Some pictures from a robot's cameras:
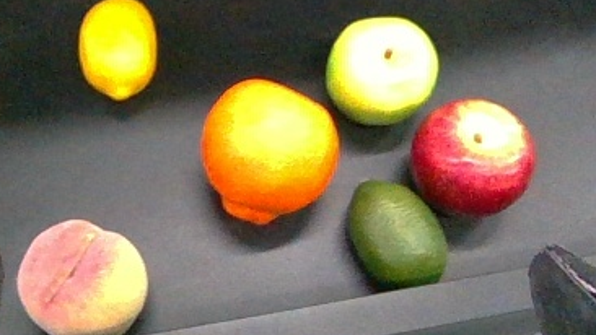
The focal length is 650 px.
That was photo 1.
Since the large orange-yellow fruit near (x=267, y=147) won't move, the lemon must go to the right in the image to meet it.
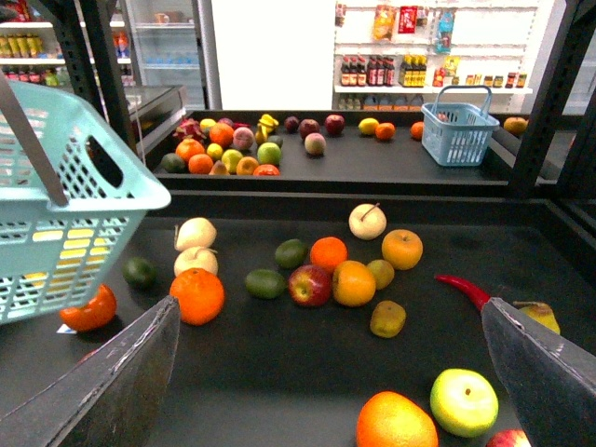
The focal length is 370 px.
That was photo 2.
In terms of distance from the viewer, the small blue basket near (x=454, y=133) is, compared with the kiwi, farther.
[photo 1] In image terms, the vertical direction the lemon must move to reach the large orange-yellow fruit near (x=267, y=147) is down.
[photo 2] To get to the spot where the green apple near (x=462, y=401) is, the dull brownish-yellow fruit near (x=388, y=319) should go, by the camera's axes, 59 mm to the right, 72 mm down and 153 mm back.
